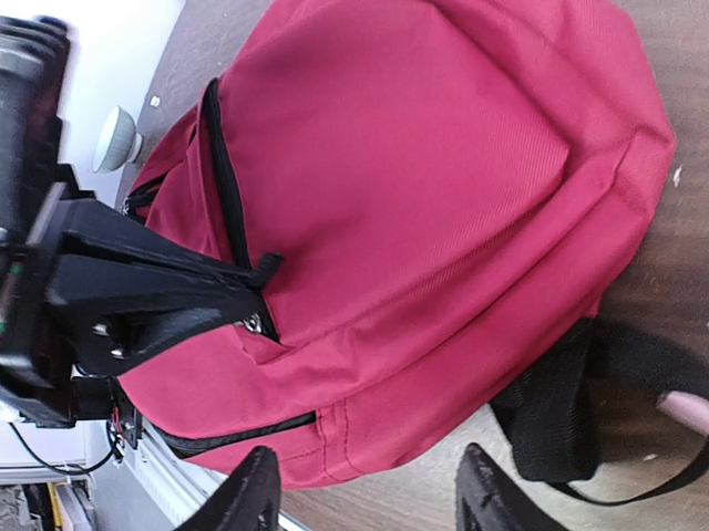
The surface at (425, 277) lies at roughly 15.2 cm from the camera.
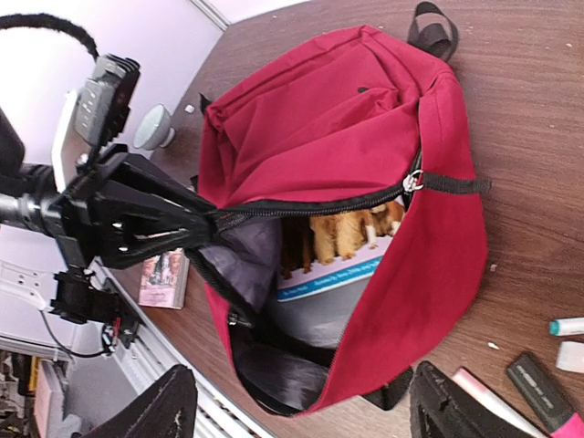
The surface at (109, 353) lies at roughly 50.1 cm from the camera.
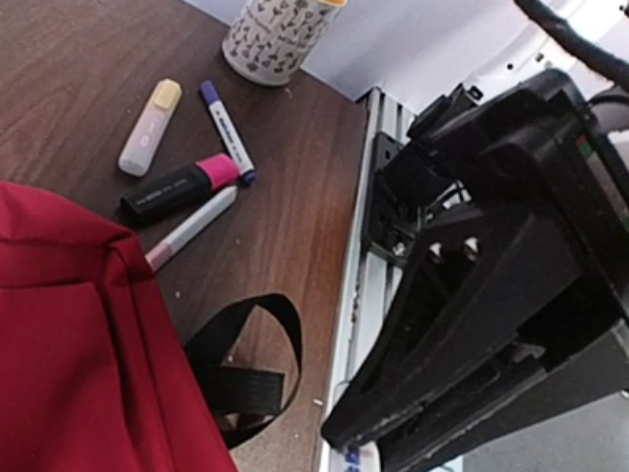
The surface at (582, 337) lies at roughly 11.8 cm from the camera.
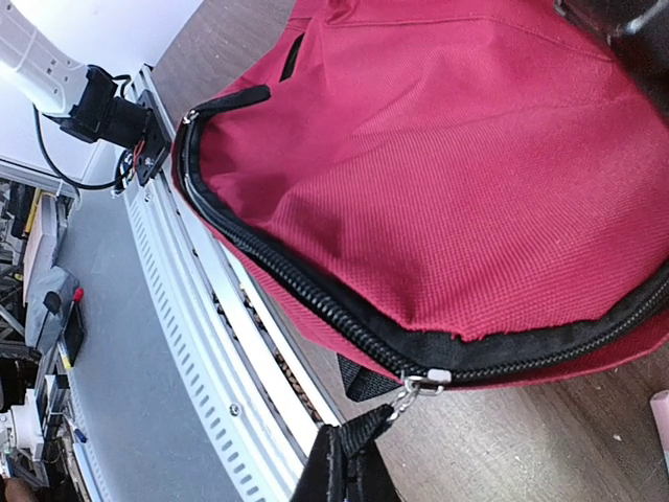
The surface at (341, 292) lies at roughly 12.6 cm from the camera.
